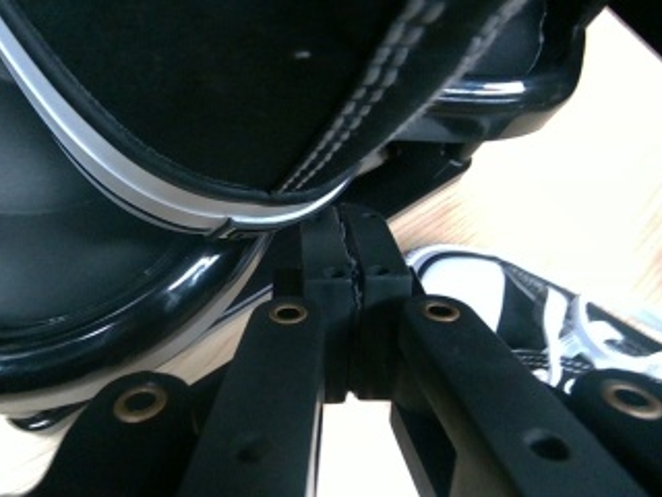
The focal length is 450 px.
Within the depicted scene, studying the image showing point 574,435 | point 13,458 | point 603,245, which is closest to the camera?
point 574,435

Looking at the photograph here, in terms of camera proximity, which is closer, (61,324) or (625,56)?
(61,324)

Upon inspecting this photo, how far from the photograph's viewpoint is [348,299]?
88 mm

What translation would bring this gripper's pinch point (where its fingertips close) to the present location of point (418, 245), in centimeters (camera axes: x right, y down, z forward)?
(4.6, -0.9, 14.3)

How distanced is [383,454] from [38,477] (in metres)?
0.143

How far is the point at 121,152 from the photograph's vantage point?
79mm

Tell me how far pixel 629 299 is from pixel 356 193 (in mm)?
183

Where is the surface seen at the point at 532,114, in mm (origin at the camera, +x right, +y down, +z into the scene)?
(75, -50, 171)

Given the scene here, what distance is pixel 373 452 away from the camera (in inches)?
8.07

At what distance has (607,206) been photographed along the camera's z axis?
1.022 ft

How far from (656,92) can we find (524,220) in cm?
20.4

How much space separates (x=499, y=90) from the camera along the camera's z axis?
0.537 feet

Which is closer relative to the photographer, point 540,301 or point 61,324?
point 61,324

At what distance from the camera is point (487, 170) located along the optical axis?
29.4 centimetres

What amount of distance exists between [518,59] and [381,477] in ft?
0.612

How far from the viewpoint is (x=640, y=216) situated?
1.038 feet

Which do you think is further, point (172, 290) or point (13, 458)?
point (13, 458)

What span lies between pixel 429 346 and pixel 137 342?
65 millimetres

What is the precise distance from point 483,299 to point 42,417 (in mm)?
184

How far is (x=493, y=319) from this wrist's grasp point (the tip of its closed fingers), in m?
0.108

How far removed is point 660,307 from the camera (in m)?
0.289

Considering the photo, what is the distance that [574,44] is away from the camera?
191 millimetres

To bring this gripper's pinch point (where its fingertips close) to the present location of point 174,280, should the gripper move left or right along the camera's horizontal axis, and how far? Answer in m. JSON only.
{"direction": "left", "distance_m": 0.041}

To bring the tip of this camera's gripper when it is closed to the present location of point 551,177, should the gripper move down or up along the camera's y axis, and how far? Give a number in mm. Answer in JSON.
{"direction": "up", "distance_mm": 55}

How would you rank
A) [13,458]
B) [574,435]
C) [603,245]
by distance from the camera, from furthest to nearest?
[603,245] → [13,458] → [574,435]

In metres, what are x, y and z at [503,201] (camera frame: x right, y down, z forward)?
(0.107, -0.029, 0.287)

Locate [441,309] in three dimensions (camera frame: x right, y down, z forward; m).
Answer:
(0.020, 0.011, 0.081)
